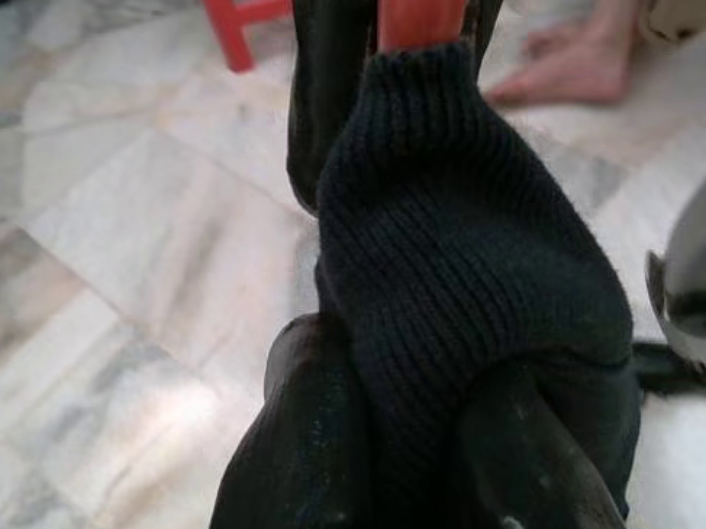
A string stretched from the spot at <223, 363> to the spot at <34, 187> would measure 58.5 centimeters.
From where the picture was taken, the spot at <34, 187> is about 115.1 centimeters away.
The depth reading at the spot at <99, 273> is 102.6 centimeters.
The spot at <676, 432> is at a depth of 69.6 centimeters.
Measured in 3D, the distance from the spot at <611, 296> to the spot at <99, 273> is 106.1 centimeters.
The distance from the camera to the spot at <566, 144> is 92.2 centimeters.
